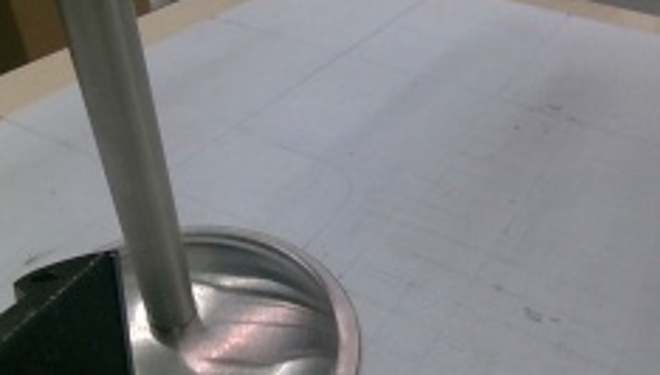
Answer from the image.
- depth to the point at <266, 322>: 10 inches
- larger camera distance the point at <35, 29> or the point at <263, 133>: the point at <35, 29>
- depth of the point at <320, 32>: 20 inches
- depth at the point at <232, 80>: 17 inches
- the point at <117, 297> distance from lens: 4 inches
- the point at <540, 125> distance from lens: 16 inches
